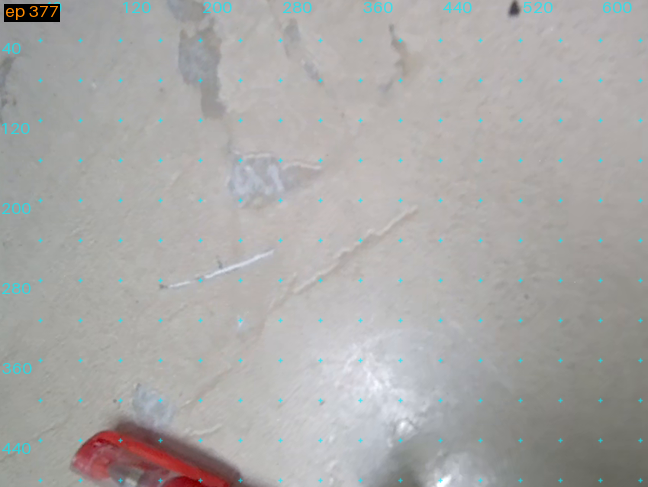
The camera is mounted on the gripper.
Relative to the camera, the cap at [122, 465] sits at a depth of 14.9 cm.
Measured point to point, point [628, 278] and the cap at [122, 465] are 13.5 cm apart.
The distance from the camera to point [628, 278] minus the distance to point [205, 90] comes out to -6.1 cm.
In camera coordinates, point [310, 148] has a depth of 12.6 cm.
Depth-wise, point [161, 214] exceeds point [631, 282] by 6.9 cm.
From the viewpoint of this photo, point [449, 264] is 10.4 cm away.
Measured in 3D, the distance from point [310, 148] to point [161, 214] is 5.1 cm.
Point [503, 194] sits 9.8 cm from the camera.
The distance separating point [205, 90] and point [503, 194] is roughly 8.5 cm.
